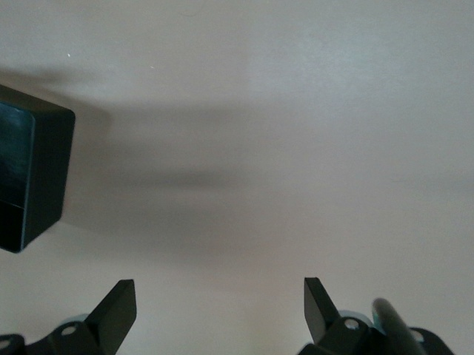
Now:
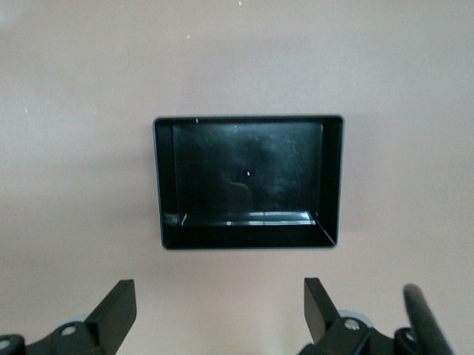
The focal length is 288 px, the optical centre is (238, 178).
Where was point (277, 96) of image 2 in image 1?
[397, 71]
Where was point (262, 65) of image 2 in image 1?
[386, 24]
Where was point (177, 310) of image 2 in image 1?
[220, 311]
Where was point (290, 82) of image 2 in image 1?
[420, 53]
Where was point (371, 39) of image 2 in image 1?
out of view
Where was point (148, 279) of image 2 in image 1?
[192, 274]
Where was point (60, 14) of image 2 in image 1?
out of view
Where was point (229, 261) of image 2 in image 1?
[291, 268]
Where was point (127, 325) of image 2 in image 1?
on the gripper
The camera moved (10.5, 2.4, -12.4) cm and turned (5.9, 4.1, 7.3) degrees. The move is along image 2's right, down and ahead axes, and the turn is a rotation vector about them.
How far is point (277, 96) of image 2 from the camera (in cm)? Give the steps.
In image 1: (397, 71)
Lens distortion: small
With the camera's turn undone = (397, 71) rotated by (-5.9, -4.1, -7.3) degrees = (354, 90)
Disparity in x = 354 - 277 = 77 px
Pixels from centre = 354 - 238 = 116 px
Depth = (focal length * move right - pixels from centre * move ahead) / disparity = (288 * 10.5 - 116 * (-12.4)) / 77 = (3024 - (-1438.4)) / 77 = 4462.4 / 77 = 58.0 cm
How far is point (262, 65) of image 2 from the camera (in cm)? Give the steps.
In image 1: (386, 24)
Lens distortion: small
With the camera's turn undone = (386, 24) rotated by (-5.9, -4.1, -7.3) degrees = (337, 50)
Disparity in x = 337 - 262 = 75 px
Pixels from centre = 337 - 238 = 99 px
Depth = (focal length * move right - pixels from centre * move ahead) / disparity = (288 * 10.5 - 99 * (-12.4)) / 75 = (3024 - (-1227.6)) / 75 = 4251.6 / 75 = 56.7 cm
